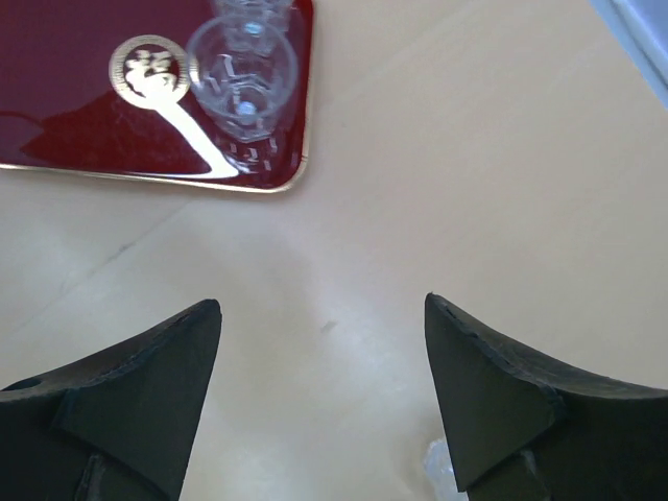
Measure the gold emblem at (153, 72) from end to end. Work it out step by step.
Physical size ≈ 5.4 cm
Endpoints: (110, 72), (187, 72)
Apparent size = 187 - 110 = 77 px
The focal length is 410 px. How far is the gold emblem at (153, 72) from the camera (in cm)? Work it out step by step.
Depth = focal length · physical size / apparent size = 410 · 5.4 / 77 = 28.8 cm
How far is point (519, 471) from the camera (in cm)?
7.4
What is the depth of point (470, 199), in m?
0.34
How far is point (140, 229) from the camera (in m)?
0.29
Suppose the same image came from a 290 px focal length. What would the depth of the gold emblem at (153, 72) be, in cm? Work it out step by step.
Depth = focal length · physical size / apparent size = 290 · 5.4 / 77 = 20.3 cm
